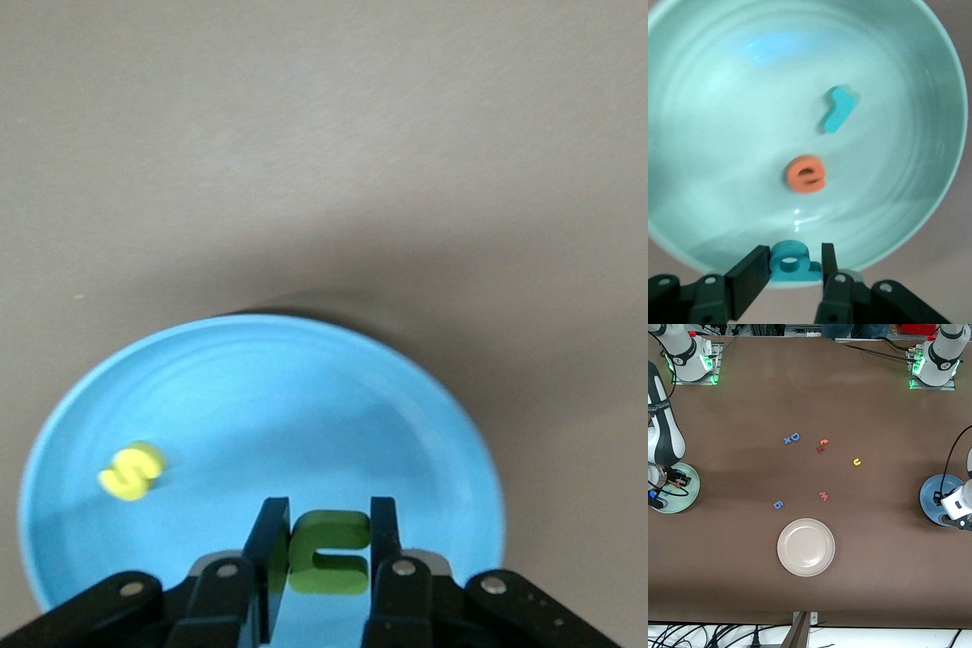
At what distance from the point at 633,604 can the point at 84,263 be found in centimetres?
30.1

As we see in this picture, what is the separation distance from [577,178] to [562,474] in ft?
0.430

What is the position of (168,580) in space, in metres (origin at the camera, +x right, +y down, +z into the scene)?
(-0.071, 0.118, 0.242)

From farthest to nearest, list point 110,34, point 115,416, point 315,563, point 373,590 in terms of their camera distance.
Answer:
point 115,416 > point 110,34 > point 315,563 > point 373,590

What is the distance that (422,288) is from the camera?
0.215m

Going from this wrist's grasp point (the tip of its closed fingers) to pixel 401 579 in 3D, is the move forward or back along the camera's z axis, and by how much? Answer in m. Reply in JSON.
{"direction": "back", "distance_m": 0.052}

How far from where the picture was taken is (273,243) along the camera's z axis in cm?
21.3

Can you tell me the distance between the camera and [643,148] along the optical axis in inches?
7.83

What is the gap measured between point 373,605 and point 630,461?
0.182m

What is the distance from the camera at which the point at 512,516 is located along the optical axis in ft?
0.778

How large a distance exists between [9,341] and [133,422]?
0.205 ft

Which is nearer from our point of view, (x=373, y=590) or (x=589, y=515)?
(x=373, y=590)

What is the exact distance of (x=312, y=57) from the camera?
0.197 metres

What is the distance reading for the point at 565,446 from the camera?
228mm

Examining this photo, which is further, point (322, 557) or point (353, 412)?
point (353, 412)

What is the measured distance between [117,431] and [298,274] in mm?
100

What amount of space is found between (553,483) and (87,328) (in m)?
0.216

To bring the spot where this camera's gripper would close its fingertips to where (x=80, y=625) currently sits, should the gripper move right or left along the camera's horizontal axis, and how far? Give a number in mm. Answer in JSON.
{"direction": "left", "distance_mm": 47}

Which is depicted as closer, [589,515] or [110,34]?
[110,34]

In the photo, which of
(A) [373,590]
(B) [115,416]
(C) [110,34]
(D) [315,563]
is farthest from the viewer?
(B) [115,416]

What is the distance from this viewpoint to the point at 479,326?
0.217 m

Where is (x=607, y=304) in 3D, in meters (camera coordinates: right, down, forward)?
(0.121, -0.008, 0.213)

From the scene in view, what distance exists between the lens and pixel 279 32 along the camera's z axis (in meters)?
0.195

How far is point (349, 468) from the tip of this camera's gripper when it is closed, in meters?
0.064

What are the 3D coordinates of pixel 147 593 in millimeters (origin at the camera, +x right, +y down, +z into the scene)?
(-36, 56, 110)

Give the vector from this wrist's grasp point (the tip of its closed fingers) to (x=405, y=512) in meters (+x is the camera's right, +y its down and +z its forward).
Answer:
(0.035, 0.020, 0.066)

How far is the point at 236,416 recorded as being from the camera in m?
0.224
